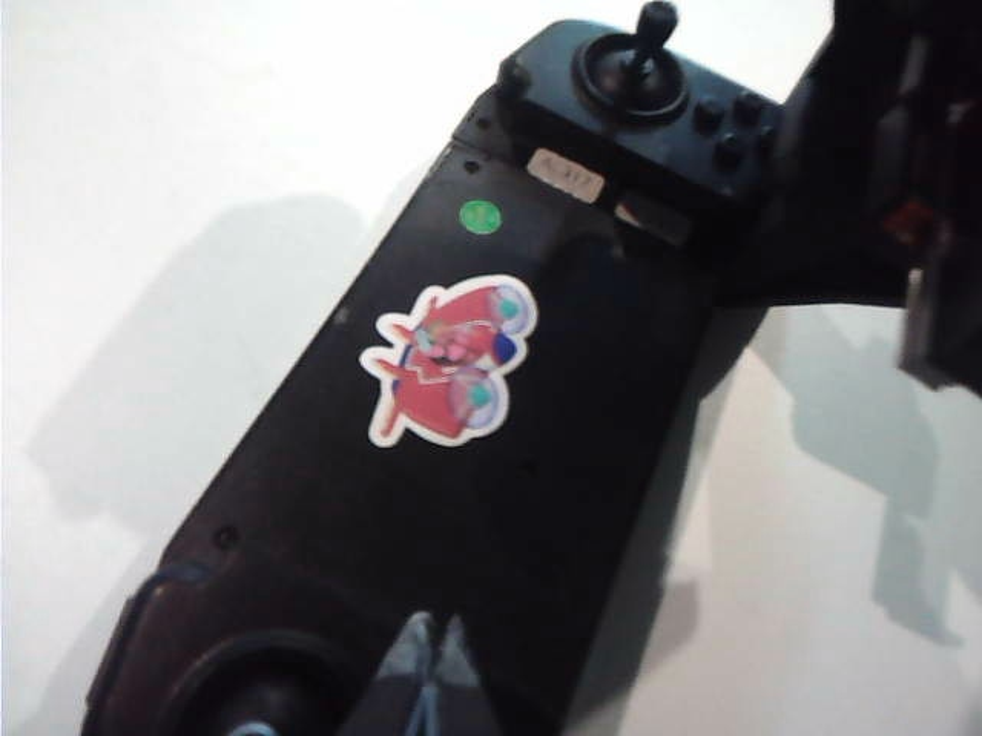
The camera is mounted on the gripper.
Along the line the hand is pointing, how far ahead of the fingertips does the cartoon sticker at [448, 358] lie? 2.8 in
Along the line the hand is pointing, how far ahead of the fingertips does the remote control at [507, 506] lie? 1.9 in
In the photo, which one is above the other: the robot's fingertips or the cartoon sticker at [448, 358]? the cartoon sticker at [448, 358]
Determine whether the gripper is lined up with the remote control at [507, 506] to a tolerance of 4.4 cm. yes
